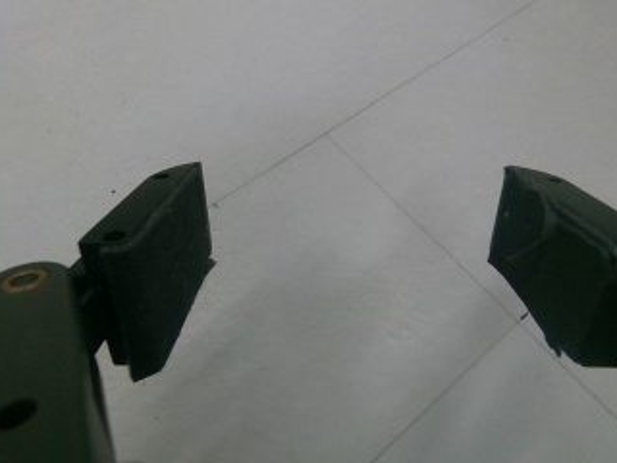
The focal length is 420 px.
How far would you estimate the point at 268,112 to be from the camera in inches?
6.53

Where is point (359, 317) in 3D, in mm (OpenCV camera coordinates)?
(16, 26, 127)

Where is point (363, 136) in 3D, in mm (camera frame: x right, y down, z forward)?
(21, -36, 159)

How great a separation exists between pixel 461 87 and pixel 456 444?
0.13 m

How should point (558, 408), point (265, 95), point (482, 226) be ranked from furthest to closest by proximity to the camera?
point (265, 95) > point (482, 226) > point (558, 408)

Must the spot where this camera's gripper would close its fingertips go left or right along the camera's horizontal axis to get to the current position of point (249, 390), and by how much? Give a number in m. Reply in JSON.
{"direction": "left", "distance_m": 0.025}

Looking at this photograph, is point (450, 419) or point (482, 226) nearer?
point (450, 419)

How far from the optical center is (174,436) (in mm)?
114

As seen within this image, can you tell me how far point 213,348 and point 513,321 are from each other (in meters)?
0.09

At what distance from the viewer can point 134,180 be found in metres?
0.15

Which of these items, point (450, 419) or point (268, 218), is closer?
point (450, 419)

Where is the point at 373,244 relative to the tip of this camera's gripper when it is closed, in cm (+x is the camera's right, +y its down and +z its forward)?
(1.3, 0.9, 3.0)

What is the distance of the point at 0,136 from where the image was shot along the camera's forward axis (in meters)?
0.16

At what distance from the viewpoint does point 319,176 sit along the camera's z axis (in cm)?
15.1

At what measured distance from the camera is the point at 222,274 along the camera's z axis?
13.5 centimetres

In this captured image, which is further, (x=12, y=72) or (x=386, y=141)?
(x=12, y=72)

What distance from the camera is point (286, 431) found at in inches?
4.46

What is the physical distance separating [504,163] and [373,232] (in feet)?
0.19

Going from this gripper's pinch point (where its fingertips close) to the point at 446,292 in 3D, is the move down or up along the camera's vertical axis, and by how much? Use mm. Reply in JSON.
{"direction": "down", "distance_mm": 24}

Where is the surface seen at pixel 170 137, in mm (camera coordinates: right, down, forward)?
(-52, -36, 162)

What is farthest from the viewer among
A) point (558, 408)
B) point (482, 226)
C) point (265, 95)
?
point (265, 95)

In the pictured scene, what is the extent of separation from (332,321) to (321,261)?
20mm

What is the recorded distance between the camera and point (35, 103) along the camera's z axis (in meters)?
0.17

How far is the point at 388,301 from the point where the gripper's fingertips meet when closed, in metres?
0.04

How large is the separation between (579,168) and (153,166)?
15.5 cm

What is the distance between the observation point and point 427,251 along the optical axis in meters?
0.14

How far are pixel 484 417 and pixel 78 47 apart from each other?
213 millimetres
